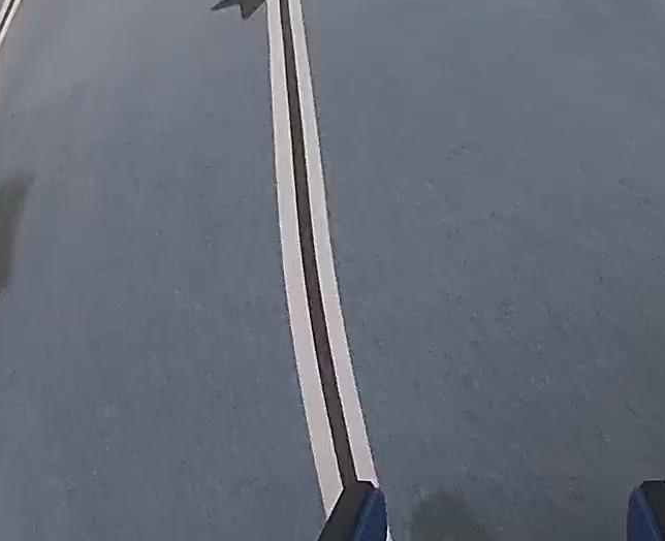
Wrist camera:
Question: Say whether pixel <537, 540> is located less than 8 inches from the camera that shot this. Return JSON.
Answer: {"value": true}

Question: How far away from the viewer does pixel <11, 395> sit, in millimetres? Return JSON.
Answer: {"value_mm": 181}

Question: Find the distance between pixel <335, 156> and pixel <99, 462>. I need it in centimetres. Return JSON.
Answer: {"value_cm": 10.8}

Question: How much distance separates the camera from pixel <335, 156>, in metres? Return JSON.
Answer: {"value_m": 0.183}

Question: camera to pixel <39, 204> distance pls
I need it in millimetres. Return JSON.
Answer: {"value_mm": 217}

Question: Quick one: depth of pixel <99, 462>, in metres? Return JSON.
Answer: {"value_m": 0.160}

